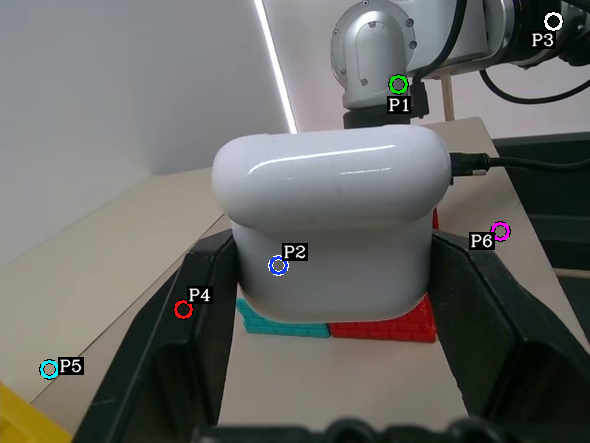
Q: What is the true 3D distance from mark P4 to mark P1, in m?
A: around 0.224 m
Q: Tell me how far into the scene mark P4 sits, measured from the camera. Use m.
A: around 0.064 m
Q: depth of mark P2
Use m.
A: around 0.088 m
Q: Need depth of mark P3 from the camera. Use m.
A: around 0.254 m
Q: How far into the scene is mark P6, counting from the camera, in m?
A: around 0.320 m
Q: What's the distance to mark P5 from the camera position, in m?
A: around 0.313 m
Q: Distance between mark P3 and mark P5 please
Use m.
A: around 0.486 m
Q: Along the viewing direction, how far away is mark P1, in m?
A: around 0.240 m
